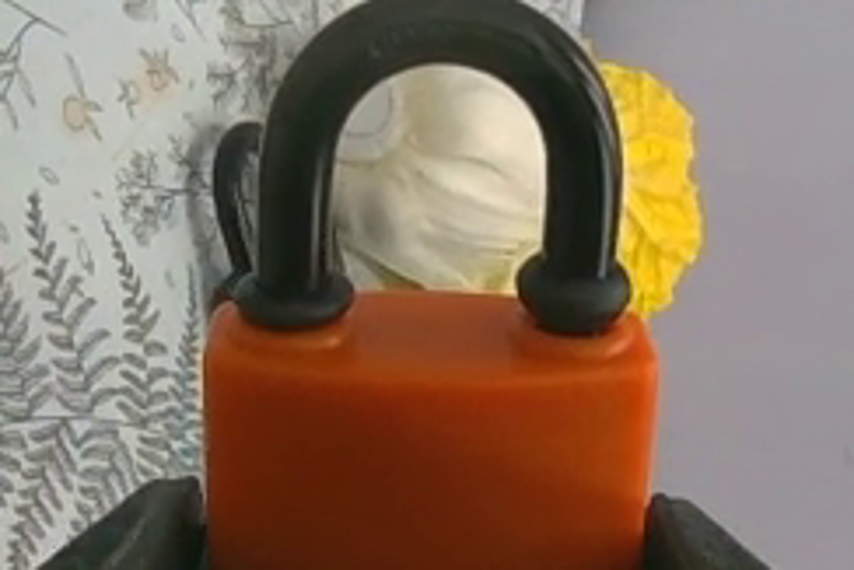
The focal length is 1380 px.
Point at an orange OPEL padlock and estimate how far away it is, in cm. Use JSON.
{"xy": [428, 459], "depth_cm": 12.2}
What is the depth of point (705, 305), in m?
0.791
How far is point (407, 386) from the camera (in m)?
0.119
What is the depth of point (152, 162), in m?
0.358
